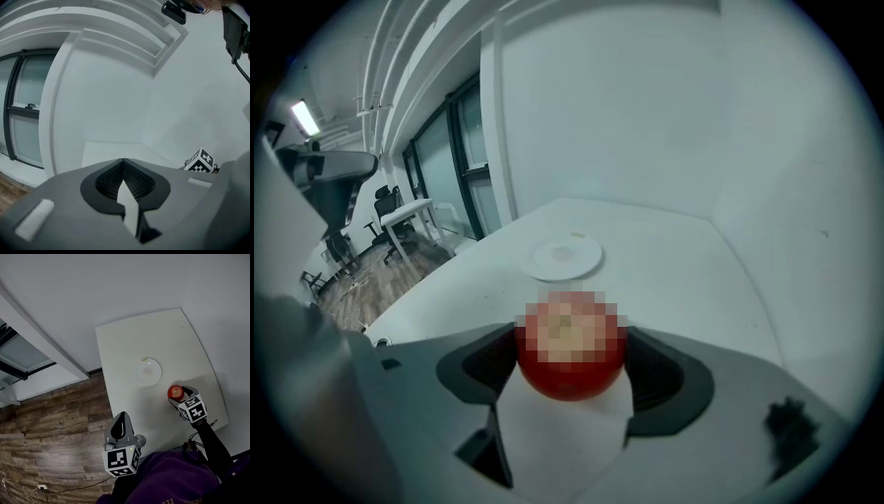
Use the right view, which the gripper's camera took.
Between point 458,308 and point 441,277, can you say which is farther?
point 441,277

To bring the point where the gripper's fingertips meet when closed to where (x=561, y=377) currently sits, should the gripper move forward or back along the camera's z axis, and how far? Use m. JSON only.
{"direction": "back", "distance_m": 0.043}

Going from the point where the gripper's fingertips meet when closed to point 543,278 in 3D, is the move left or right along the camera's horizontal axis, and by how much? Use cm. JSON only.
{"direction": "left", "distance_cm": 3.7}

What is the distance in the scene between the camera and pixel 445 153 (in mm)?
1225

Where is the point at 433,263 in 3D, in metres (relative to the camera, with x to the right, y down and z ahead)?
(-1.782, 0.153, 1.522)

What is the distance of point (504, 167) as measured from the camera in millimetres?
674

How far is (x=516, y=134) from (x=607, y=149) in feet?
1.452

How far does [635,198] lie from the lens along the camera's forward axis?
51.4cm

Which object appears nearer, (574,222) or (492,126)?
(574,222)

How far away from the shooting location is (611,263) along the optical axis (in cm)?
25.7

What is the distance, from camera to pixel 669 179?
423mm

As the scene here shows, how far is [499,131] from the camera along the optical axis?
1.862 feet

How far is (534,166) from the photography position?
2.057ft

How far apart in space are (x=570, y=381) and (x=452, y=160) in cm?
207.3

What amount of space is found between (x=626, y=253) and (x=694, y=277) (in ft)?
0.433

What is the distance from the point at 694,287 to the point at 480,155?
5.348ft

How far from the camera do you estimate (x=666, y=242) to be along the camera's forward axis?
304 mm

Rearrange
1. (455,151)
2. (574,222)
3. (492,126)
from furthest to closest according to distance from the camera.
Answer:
(455,151), (492,126), (574,222)

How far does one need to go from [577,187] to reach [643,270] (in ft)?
1.558

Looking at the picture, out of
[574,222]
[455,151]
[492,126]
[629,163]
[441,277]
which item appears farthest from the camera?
[455,151]

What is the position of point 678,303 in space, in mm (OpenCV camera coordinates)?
(155, 74, 180)

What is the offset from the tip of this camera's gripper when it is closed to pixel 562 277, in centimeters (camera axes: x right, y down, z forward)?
(-0.6, -1.3, 12.3)

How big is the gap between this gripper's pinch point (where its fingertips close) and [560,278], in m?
0.122

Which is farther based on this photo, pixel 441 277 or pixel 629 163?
pixel 629 163

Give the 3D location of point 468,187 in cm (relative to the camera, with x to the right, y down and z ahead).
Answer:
(-108.3, -67.6, 131.3)

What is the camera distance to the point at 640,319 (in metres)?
0.168

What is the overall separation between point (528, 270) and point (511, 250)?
0.290 feet
